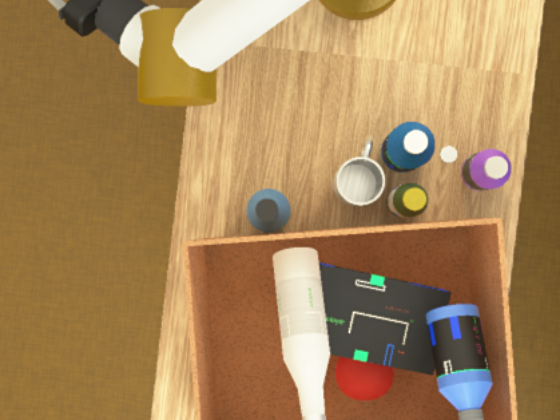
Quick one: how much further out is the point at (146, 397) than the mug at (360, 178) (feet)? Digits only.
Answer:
2.6
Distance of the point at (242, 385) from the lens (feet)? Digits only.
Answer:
4.5
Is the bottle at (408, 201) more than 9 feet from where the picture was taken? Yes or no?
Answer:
no
